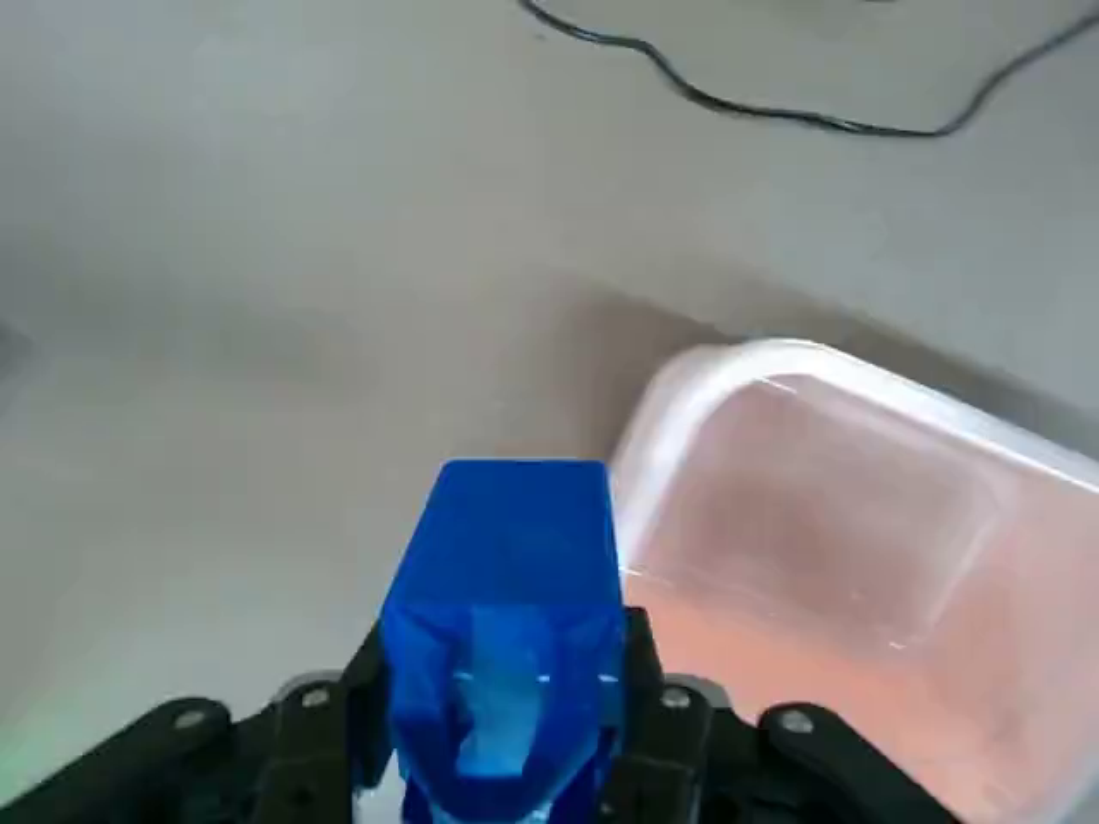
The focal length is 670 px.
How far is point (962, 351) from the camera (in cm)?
45.9
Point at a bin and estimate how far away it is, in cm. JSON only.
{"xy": [859, 550], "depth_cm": 49.6}
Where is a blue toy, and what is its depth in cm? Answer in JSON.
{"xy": [503, 625], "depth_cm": 11.8}
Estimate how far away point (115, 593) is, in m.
0.473
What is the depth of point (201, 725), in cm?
9.9
